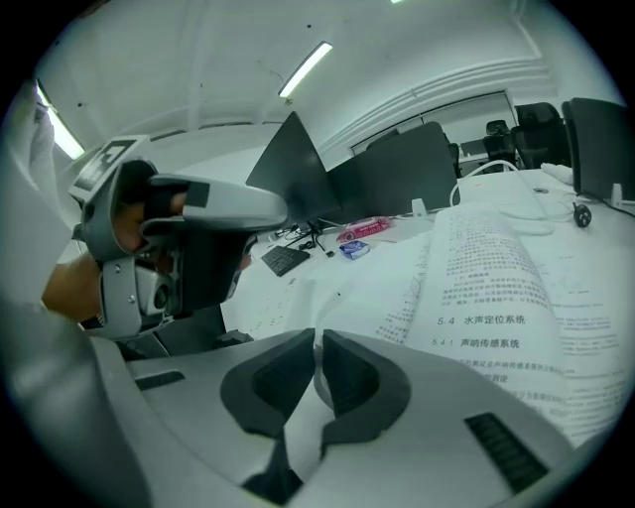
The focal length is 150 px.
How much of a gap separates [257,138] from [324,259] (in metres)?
3.77

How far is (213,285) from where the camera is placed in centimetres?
10.8

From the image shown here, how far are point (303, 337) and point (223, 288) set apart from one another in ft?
0.25

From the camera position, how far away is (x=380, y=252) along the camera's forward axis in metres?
0.33

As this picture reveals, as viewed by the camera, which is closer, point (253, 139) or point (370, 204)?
point (370, 204)

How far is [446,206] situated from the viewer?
345 mm

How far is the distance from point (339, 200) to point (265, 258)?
491 millimetres

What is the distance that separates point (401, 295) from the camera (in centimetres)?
18.9

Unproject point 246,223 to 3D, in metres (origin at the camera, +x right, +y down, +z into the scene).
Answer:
(-0.051, -0.022, 0.098)

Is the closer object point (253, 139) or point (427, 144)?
point (427, 144)

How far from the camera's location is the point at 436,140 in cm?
26.9

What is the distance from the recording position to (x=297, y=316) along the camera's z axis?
0.833 feet

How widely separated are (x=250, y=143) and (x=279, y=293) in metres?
3.68

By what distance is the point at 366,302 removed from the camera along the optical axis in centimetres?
21.3

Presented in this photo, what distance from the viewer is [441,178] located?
316mm

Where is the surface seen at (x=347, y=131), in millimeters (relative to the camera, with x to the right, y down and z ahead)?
(602, -2640, 2653)

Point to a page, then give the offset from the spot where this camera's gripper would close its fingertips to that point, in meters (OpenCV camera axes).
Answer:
[303,299], offset (-0.027, 0.037, 0.189)

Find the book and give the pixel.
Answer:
[496,289]

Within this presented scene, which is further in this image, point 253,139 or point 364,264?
point 253,139
